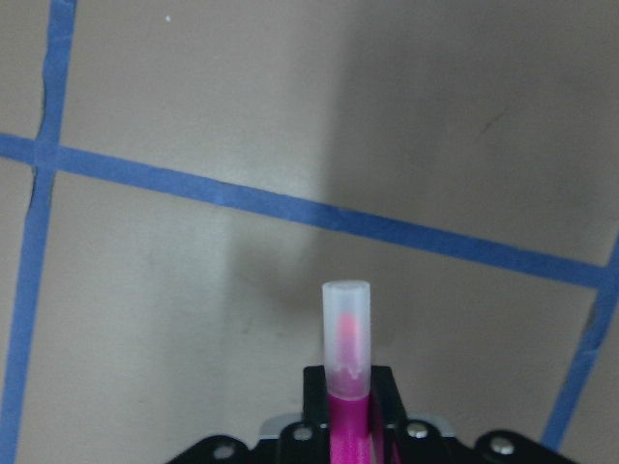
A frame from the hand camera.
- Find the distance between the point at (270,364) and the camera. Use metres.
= 0.195
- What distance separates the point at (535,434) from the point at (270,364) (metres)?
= 0.125
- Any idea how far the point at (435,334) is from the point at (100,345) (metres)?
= 0.145
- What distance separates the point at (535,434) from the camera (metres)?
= 0.203
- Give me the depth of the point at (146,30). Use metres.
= 0.170
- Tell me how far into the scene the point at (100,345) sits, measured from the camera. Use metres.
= 0.193
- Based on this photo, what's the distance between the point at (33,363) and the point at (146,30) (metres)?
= 0.148
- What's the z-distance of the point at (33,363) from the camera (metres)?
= 0.194
